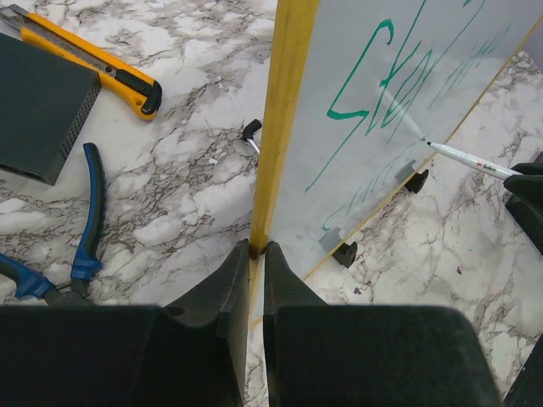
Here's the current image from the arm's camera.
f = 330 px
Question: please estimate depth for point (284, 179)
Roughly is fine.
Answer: Looks like 11 cm.

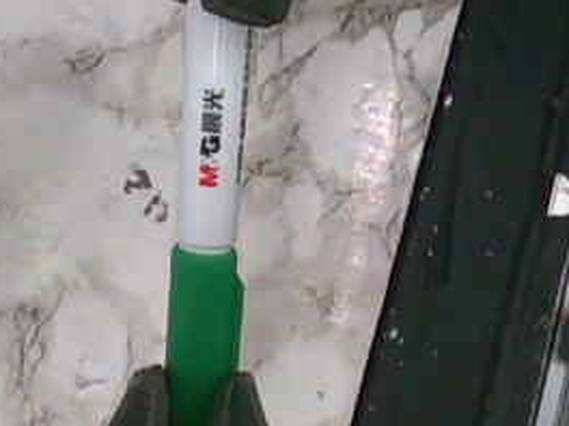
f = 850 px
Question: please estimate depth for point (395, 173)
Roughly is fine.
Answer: Looks like 31 cm.

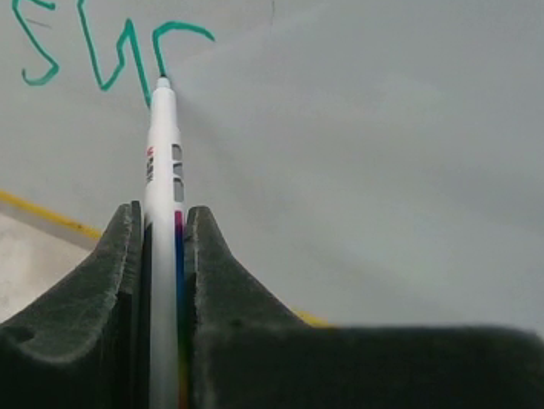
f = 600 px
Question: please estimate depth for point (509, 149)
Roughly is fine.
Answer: Looks like 17 cm.

